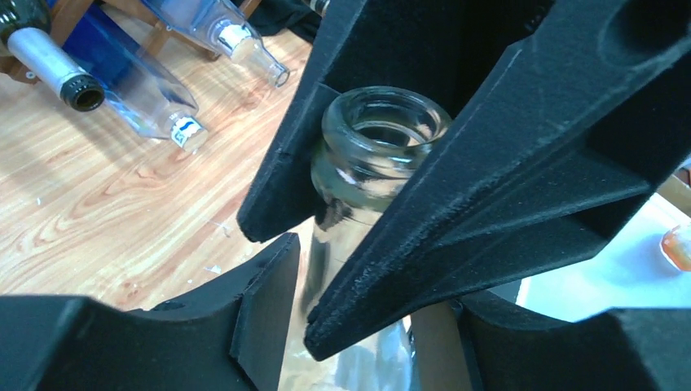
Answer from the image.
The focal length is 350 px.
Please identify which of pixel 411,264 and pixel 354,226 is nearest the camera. Pixel 411,264, by the look of it.
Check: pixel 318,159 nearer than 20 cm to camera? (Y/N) Y
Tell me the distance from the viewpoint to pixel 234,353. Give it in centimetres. About 7.0 cm from the camera.
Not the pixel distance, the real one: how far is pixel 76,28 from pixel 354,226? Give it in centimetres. Roughly 44.3 cm.
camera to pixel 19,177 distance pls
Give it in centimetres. Looks like 36.4 cm.
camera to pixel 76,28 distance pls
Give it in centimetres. Approximately 36.6 cm.
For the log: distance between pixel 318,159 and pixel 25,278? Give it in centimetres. Just about 39.3 cm.
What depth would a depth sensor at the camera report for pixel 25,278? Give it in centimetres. Pixel 25,278 sits about 32.7 cm away.
